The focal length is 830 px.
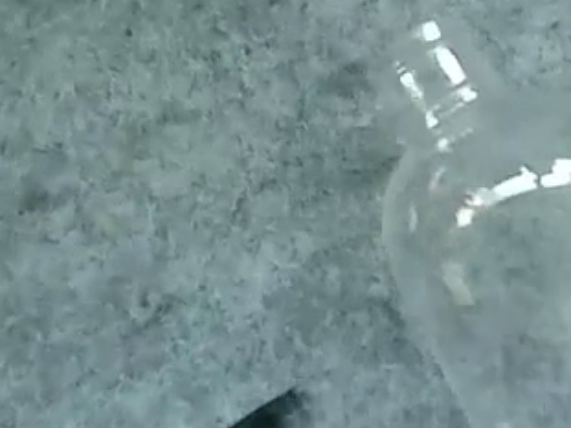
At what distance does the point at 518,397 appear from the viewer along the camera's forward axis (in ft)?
0.47

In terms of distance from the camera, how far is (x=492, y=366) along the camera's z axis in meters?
0.14

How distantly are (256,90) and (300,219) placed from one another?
0.081 feet

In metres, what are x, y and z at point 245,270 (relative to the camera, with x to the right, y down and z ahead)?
(-0.007, 0.010, 0.146)

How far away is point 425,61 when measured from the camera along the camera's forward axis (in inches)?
6.06

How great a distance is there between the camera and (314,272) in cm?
14.6

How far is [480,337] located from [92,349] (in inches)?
2.65

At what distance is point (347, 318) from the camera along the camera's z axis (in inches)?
5.70

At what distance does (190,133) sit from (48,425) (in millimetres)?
55

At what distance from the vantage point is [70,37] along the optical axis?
0.15m

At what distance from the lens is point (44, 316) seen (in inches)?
5.68

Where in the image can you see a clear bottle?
(568, 331)

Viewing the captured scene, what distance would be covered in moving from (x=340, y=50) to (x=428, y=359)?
0.06m

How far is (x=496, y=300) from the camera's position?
14.6 centimetres

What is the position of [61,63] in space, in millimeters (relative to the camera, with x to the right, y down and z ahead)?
(-39, -26, 153)
